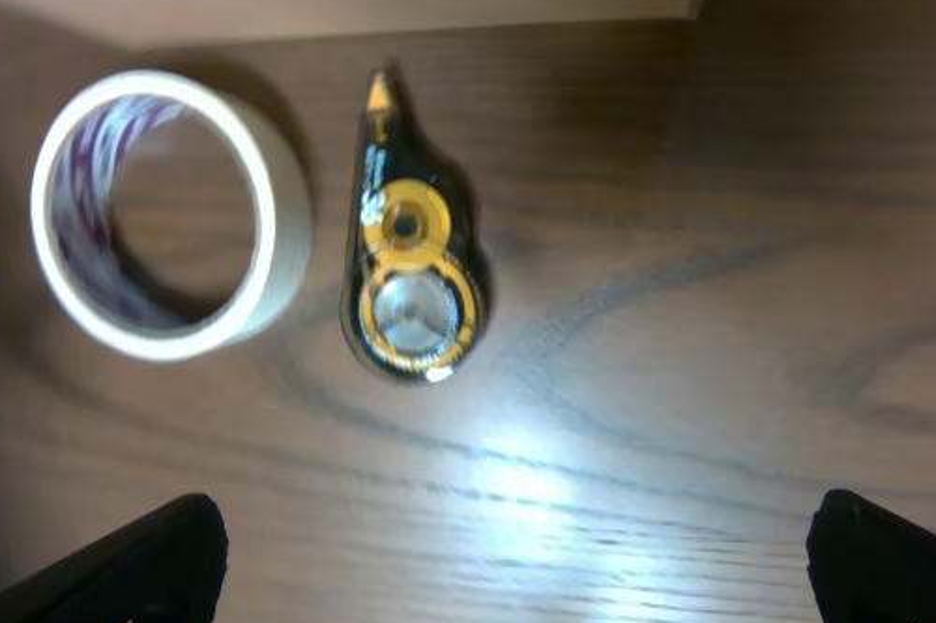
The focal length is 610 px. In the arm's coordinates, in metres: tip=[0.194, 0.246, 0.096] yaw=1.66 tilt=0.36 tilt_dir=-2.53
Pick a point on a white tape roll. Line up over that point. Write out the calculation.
White tape roll: at (135, 100)
Where the gripper would land: (574, 388)
Offset right in the image ≈ -0.140 m
Offset up in the image ≈ 0.094 m
Image right, in the arm's axes = (cos(yaw), sin(yaw)) = (cos(1.66), sin(1.66)) = (-0.089, 0.996)
Image up, in the arm's axes = (-sin(yaw), cos(yaw)) = (-0.996, -0.089)
Move = offset right * image right + offset up * image up = -0.140 * (-0.089, 0.996) + 0.094 * (-0.996, -0.089) = (-0.081, -0.148) m
Goal = tip + move = (0.194, 0.246) + (-0.081, -0.148) = (0.113, 0.098) m
Length of the move = sqrt((-0.081)^2 + (-0.148)^2) = 0.169 m
Already lined up (within 0.02 m)? 0.169 >= 0.02, so no
